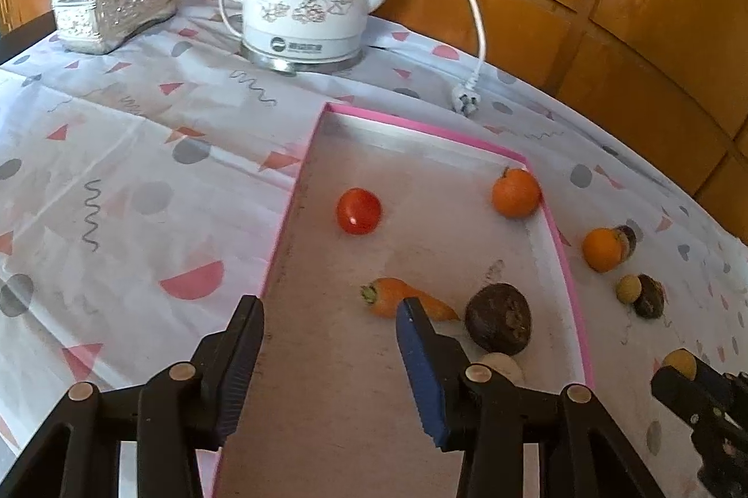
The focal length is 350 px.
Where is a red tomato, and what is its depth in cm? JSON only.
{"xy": [358, 205], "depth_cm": 21.1}
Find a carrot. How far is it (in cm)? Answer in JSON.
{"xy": [383, 293], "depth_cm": 17.7}
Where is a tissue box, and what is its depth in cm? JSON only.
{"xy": [99, 11], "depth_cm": 32.8}
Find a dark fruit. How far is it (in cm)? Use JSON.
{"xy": [498, 319], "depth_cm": 17.0}
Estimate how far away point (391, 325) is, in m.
0.185
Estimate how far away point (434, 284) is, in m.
0.208
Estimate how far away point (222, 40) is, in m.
0.405
